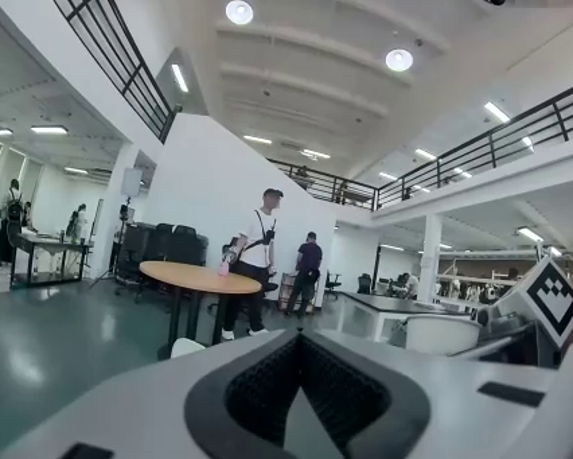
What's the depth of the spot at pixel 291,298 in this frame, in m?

Approx. 3.354m.

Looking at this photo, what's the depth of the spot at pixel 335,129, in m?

Approx. 6.889m.

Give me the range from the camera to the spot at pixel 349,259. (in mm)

Approx. 6199mm.

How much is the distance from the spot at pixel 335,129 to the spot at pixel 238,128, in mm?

Approx. 3875mm.

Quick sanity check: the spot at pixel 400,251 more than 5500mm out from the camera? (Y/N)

Y.

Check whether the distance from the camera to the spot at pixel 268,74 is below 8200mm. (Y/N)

Y.

